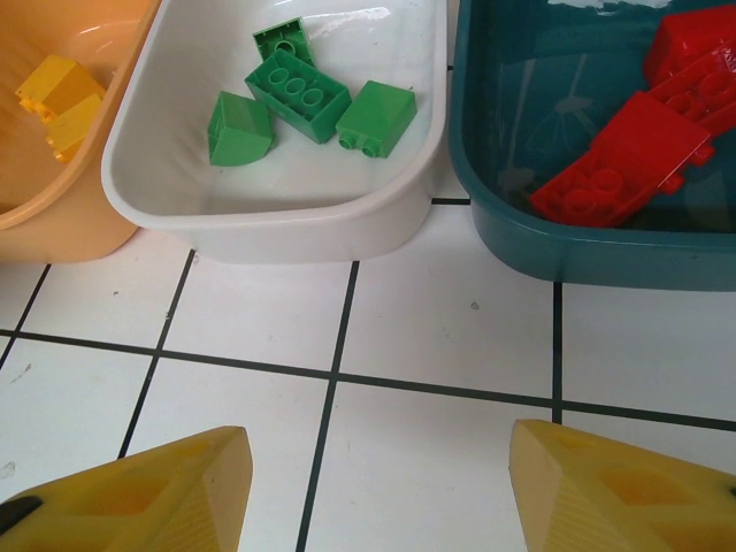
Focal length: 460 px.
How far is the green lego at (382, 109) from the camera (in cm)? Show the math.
Real size ≈ 4.2 cm
Edges: (357, 148), (397, 88)
Size in pixels = √((397 − 357)² + (148 − 88)²) = 72 px
Depth = focal length × real size / size in pixels = 460 × 4.2 / 72 = 26.8 cm
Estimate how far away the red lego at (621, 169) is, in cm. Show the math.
Real size ≈ 3.7 cm
Edges: (593, 141), (650, 198)
Size in pixels = √((650 − 593)² + (198 − 141)²) = 81 px
Depth = focal length × real size / size in pixels = 460 × 3.7 / 81 = 21.0 cm
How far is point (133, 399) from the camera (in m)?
0.232
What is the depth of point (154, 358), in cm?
24.0
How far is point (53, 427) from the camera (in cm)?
23.5
